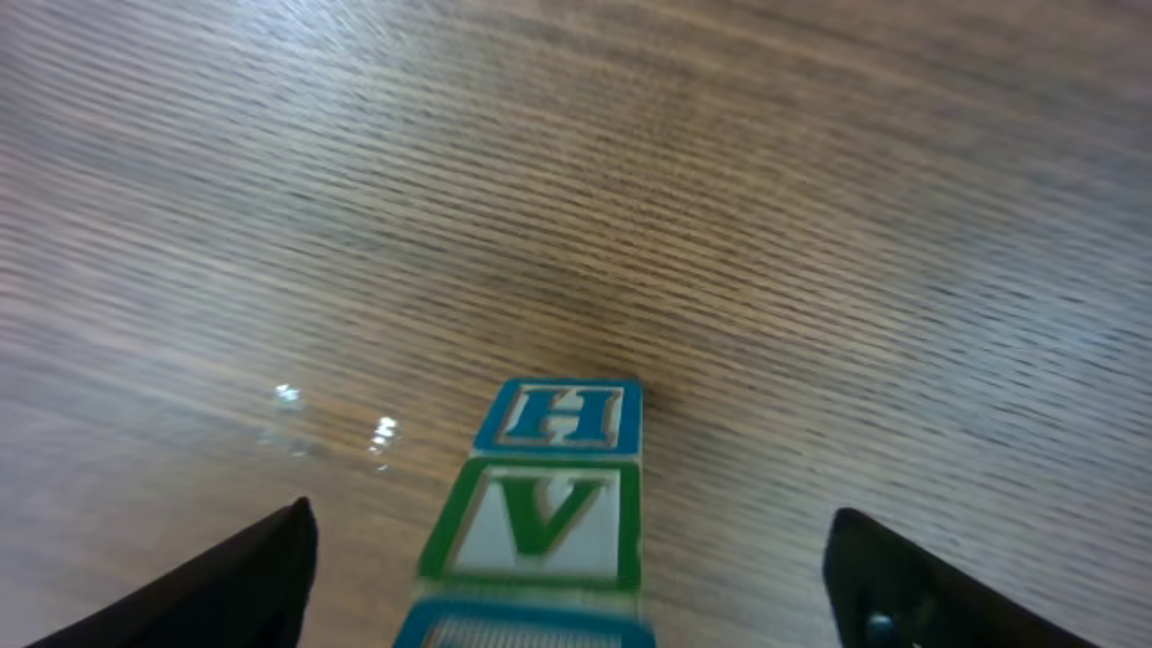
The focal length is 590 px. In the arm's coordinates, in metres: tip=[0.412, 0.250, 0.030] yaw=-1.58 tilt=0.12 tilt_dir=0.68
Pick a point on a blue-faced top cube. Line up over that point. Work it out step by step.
Blue-faced top cube: at (558, 416)
Where the gripper would land: (583, 420)
Gap right in the image ≈ -0.003 m
Gap up in the image ≈ 0.011 m
Image right, in the arm's axes = (cos(yaw), sin(yaw)) = (cos(-1.58), sin(-1.58)) = (-0.009, -1.000)
Image up, in the arm's axes = (-sin(yaw), cos(yaw)) = (1.000, -0.009)
Move = gap right × image right + gap up × image up = -0.003 × (-0.009, -1.000) + 0.011 × (1.000, -0.009) = (0.011, 0.003) m
Target = tip + move = (0.412, 0.250) + (0.011, 0.003) = (0.423, 0.253) m
Distance to move = √(0.011² + 0.003²) = 0.011 m
Lined up already (within 0.02 m)? 0.011 < 0.02, so yes
